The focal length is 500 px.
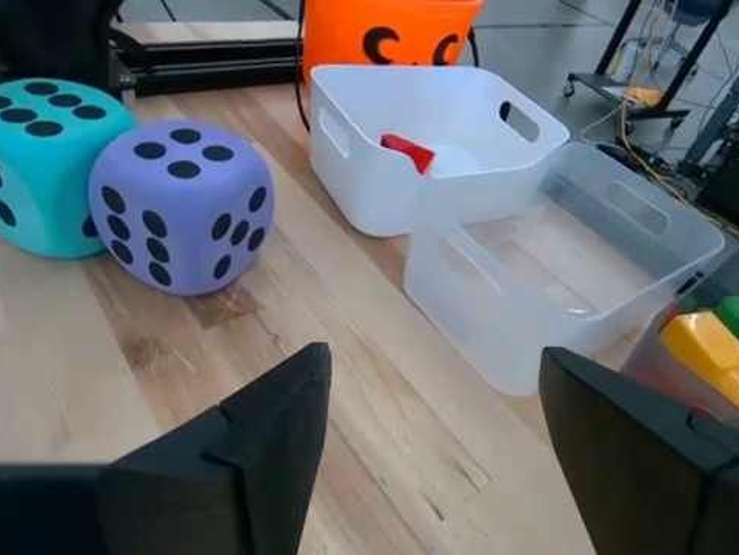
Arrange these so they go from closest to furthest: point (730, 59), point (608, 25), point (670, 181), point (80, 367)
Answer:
1. point (80, 367)
2. point (670, 181)
3. point (730, 59)
4. point (608, 25)

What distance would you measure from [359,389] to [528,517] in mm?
112

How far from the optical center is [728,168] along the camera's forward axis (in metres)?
2.381

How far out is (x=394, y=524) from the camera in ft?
0.782

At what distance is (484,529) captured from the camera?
24.5cm

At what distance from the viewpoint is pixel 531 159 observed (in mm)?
462

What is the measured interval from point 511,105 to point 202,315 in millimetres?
352

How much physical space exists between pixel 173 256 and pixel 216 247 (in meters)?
0.024

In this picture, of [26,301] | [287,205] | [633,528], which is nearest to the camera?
[633,528]

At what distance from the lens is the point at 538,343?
0.862 feet

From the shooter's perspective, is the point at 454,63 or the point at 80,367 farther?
the point at 454,63

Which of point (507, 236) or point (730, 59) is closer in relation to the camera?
point (507, 236)

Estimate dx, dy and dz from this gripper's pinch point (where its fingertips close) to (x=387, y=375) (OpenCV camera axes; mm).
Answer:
(-4, 40, 193)

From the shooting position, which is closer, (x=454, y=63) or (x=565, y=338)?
(x=565, y=338)

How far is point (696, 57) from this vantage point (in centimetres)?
282.2

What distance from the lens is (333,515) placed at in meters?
0.236

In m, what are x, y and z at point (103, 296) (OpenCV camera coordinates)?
(-0.158, 0.011, 0.304)

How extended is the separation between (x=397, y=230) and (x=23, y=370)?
0.252 m

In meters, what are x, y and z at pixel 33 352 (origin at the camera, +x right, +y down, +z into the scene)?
(-0.177, 0.039, 0.269)

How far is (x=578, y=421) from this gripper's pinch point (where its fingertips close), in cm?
3.2

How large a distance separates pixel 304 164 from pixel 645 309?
11.79 inches

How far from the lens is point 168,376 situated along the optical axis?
27.3 cm

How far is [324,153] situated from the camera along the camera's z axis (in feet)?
1.340

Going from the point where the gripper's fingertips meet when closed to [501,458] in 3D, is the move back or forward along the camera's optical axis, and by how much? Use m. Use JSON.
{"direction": "forward", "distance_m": 0.167}

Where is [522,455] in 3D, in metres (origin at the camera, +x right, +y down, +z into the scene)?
(0.087, 0.100, 0.279)

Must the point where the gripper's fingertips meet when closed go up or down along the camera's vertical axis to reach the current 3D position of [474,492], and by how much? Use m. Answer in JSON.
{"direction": "down", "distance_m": 0.093}

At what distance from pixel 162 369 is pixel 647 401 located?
25.6cm
